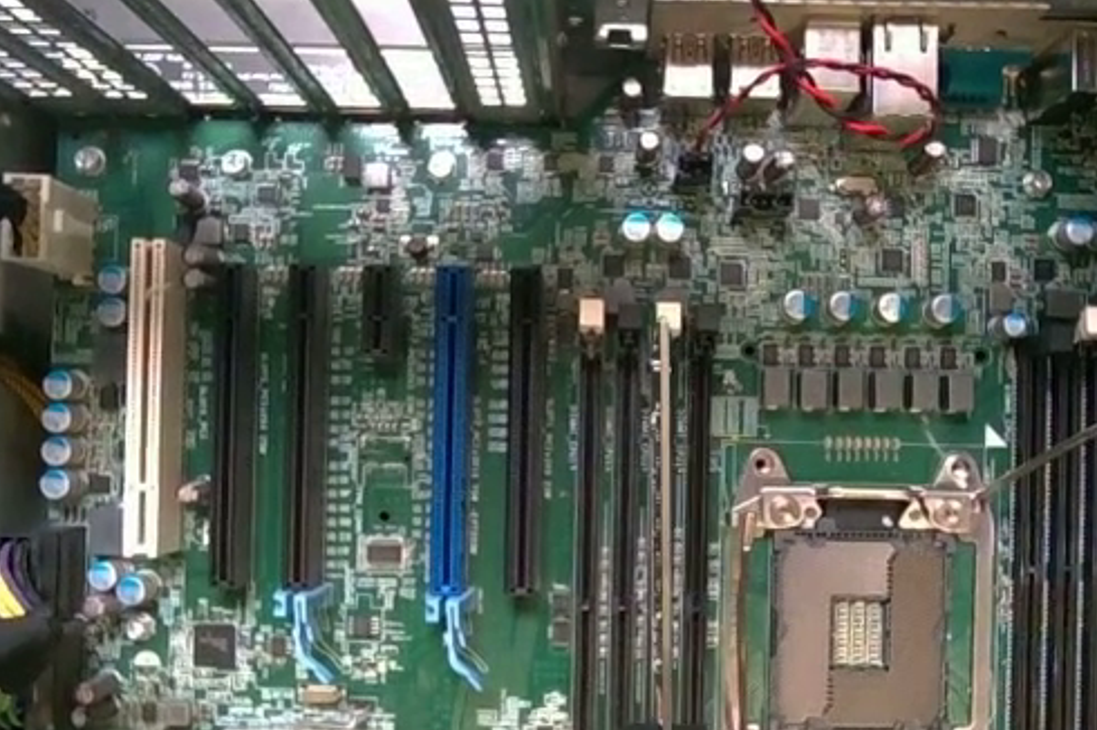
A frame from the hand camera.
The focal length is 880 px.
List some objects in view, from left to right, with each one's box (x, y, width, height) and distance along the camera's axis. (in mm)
white expansion slot: [123, 240, 63, 318], 235 mm
black memory slot: [210, 264, 50, 327], 241 mm
black memory slot: [284, 266, 47, 321], 245 mm
black expansion slot: [360, 264, 47, 108], 243 mm
blue expansion slot: [425, 266, 56, 424], 240 mm
black expansion slot: [506, 266, 40, 332], 242 mm
black expansion slot: [678, 305, 43, 418], 232 mm

